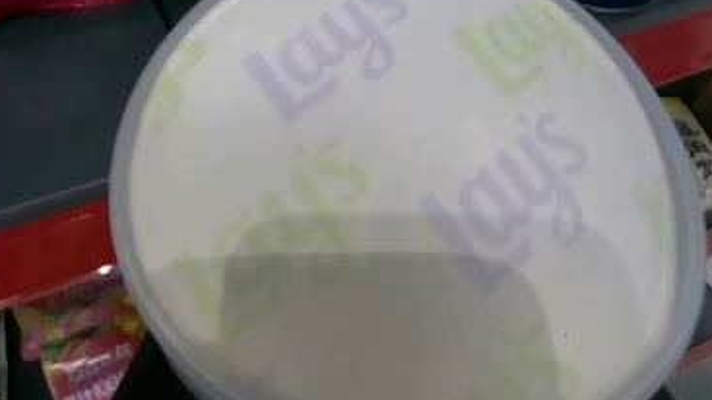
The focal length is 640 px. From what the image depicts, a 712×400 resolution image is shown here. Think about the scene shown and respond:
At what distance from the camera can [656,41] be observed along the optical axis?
1.298ft

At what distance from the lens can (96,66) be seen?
370mm

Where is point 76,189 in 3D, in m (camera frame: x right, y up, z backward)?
(-0.136, 0.005, -0.303)

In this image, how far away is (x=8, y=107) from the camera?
0.347 m

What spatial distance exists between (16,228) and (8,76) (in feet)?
0.389

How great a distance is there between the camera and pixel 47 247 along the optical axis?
0.301m

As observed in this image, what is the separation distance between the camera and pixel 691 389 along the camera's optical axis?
1185 millimetres

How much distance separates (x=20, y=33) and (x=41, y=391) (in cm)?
42.6

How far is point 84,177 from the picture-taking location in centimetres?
31.3

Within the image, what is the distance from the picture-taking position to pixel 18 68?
1.212 ft

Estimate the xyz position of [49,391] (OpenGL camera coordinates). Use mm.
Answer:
(-328, -205, -656)

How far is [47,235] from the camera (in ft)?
0.981

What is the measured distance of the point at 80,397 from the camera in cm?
62.3

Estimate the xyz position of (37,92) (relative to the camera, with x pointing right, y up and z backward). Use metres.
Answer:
(-0.183, 0.062, -0.355)
